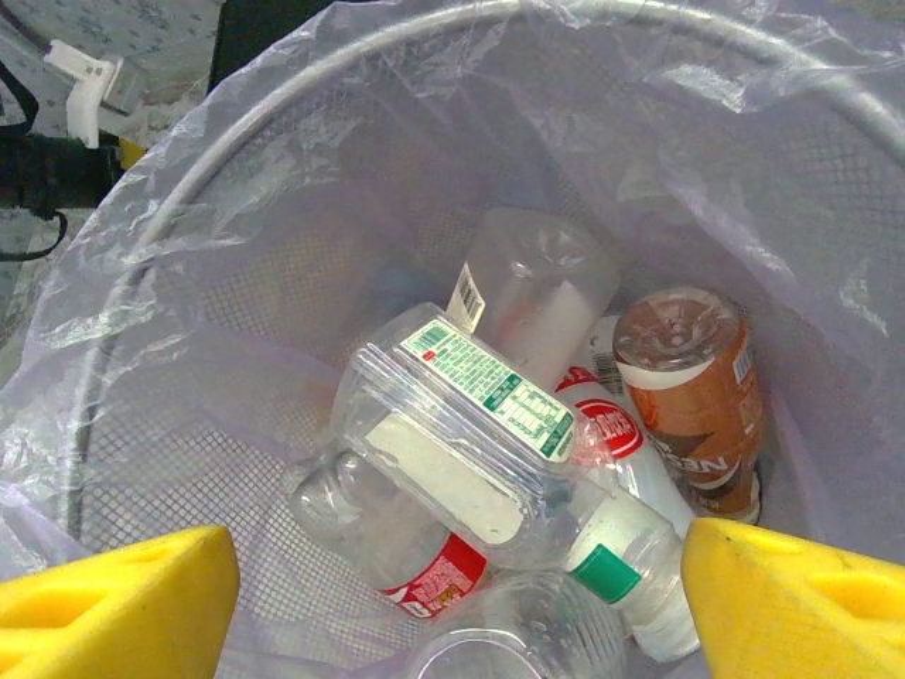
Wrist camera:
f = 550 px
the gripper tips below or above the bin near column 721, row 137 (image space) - below
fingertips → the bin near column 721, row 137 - 12.5 cm
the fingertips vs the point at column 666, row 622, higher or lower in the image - higher
